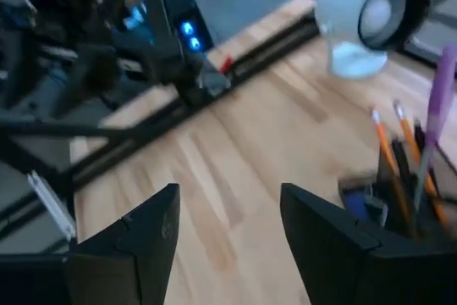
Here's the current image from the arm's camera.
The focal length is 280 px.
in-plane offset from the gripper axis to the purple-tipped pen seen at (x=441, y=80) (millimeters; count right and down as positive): 230, -25
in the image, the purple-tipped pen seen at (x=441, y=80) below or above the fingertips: above
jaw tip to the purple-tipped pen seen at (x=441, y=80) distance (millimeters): 303
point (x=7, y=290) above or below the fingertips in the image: below
